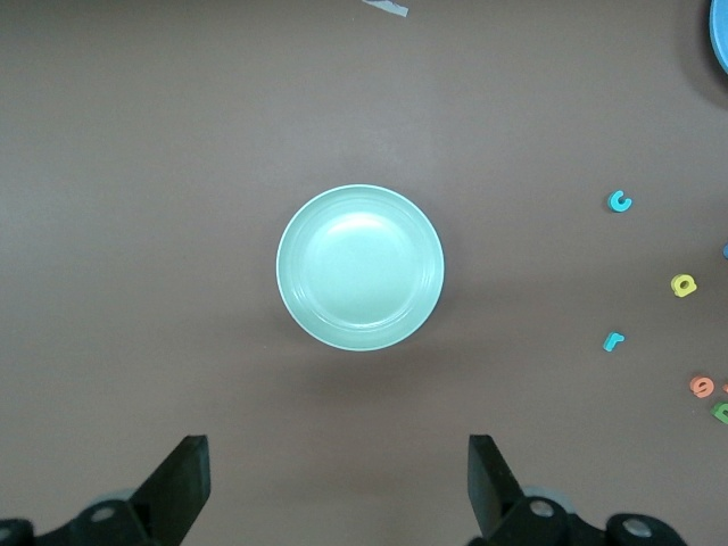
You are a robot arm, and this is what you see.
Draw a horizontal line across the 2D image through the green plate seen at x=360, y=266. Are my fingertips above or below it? Below.
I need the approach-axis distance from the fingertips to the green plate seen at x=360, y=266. Roughly 0.376 m.
